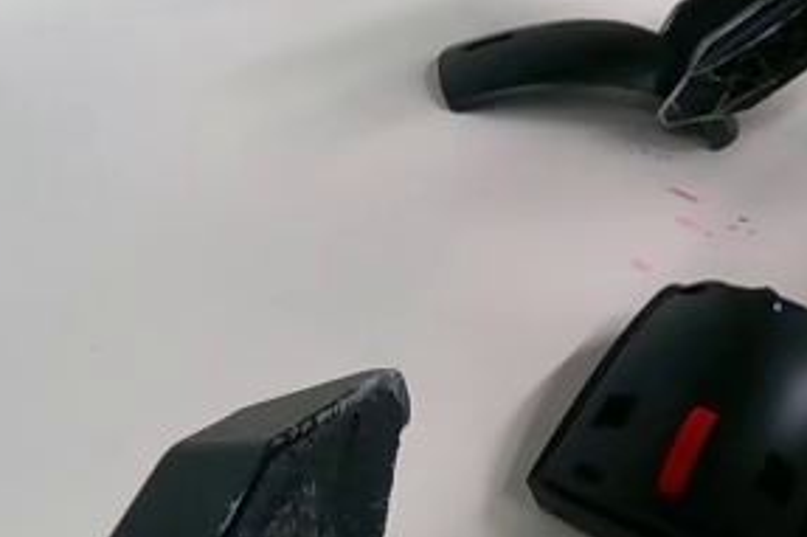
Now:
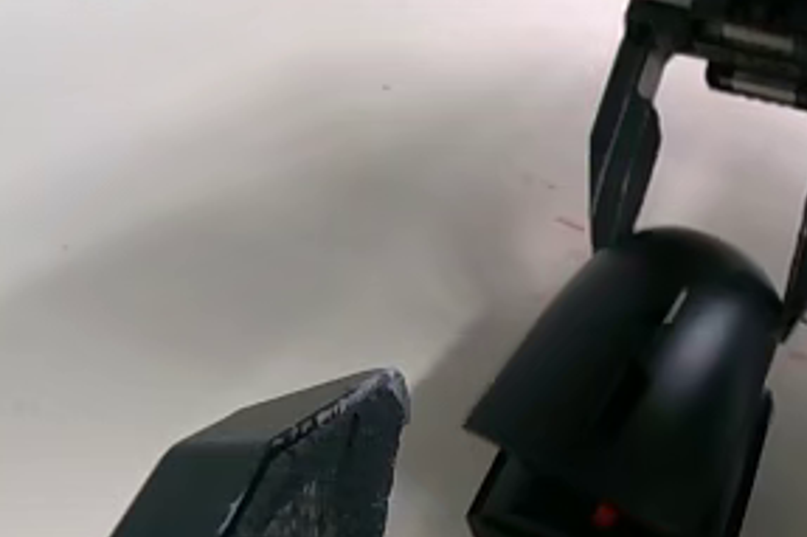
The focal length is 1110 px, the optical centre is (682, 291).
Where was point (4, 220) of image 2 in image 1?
[113, 175]
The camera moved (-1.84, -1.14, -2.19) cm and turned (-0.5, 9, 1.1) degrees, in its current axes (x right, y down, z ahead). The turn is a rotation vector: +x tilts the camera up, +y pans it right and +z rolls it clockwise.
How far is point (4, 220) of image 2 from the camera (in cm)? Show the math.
In image 1: (113, 175)
Lens distortion: too large to triangulate
Depth ≈ 29.0 cm
